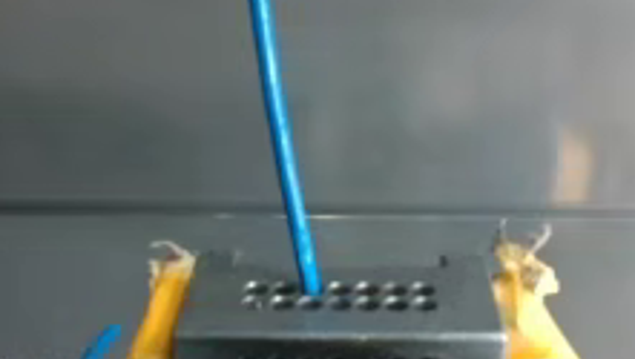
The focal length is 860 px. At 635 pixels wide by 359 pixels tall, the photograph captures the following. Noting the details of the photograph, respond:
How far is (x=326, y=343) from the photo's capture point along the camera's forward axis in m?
0.106

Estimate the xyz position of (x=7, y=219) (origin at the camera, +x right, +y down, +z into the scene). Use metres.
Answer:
(-0.105, 0.014, 0.296)

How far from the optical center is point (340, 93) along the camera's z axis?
256mm

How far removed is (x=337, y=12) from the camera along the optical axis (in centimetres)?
25.3

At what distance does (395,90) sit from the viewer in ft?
0.825

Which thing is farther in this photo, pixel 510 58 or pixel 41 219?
pixel 41 219

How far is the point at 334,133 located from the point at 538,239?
0.067 metres

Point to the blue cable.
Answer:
(274, 76)

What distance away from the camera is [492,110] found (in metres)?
0.244

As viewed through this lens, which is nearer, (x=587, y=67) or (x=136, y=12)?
(x=587, y=67)

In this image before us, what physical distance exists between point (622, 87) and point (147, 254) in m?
0.154

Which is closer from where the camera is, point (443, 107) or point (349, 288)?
point (349, 288)

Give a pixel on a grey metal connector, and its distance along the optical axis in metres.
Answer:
(334,311), 0.110 metres

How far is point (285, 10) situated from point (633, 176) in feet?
0.358

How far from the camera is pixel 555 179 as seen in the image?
24.2 cm

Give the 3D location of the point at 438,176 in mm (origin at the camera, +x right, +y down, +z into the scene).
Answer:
(35, -1, 252)

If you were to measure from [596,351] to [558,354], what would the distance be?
0.139 m

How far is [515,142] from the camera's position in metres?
0.244

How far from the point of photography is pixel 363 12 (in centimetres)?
25.1
